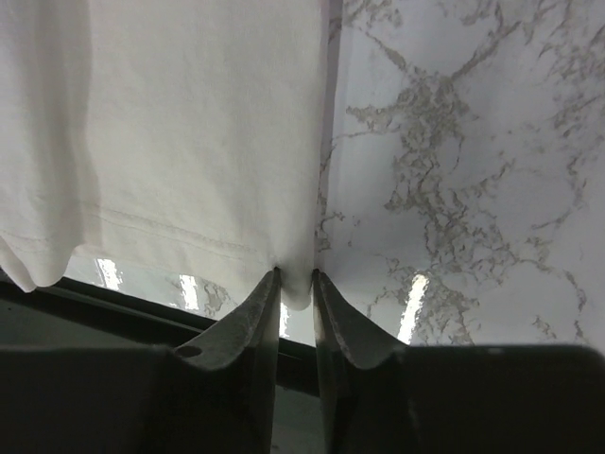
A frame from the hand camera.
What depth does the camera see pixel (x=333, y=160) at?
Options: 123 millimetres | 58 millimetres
123 millimetres
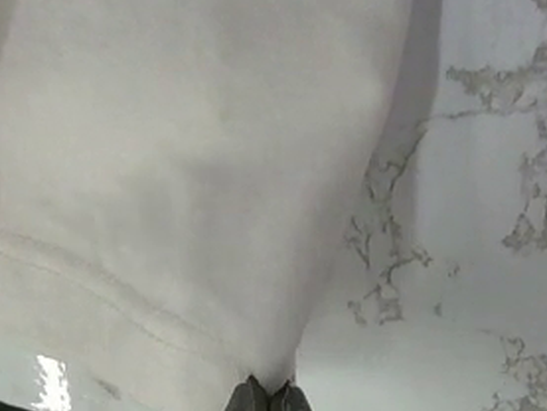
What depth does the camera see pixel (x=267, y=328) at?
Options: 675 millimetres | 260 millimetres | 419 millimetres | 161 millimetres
161 millimetres
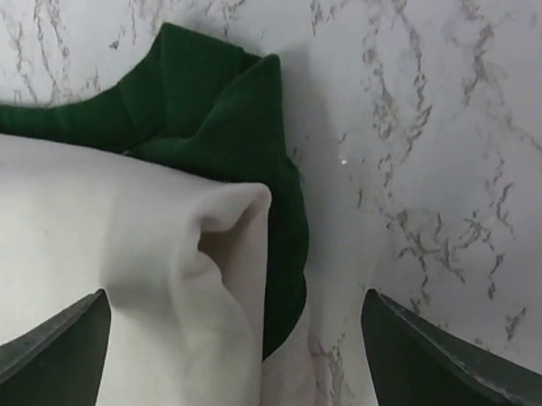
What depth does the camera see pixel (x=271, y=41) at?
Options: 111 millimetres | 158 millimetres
158 millimetres
